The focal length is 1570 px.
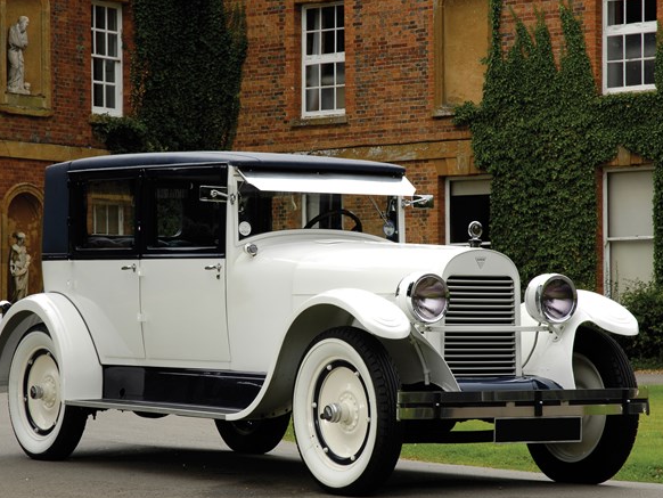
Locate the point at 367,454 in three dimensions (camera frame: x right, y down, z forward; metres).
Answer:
(0.20, 1.12, 8.55)

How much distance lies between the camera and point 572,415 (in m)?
8.94

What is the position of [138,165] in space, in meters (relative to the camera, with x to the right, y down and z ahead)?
(-1.32, -0.57, 10.75)

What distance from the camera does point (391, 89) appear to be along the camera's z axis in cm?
2635

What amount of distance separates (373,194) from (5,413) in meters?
6.42

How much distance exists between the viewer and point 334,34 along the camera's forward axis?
27.3 meters

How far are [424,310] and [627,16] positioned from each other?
1671 centimetres

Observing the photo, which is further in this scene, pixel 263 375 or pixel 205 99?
pixel 205 99

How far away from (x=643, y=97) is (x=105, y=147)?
8.97m

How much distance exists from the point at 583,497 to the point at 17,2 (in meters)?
18.5

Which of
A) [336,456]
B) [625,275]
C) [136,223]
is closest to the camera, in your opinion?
[336,456]

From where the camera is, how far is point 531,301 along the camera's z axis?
9.43 m

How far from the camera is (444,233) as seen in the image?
25927 millimetres

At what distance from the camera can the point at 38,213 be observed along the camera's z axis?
25.5 metres

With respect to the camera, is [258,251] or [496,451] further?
[496,451]

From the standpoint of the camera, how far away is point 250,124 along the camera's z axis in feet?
91.2

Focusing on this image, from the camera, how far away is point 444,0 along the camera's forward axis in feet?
84.9

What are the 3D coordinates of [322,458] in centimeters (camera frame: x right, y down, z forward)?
(-5, 119, 890)

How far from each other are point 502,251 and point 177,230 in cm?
1532

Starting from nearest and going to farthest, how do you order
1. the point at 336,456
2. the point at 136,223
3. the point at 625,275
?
the point at 336,456, the point at 136,223, the point at 625,275

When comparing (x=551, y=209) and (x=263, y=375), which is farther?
(x=551, y=209)

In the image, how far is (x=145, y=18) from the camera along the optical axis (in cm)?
2717

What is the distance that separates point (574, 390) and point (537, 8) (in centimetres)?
1677
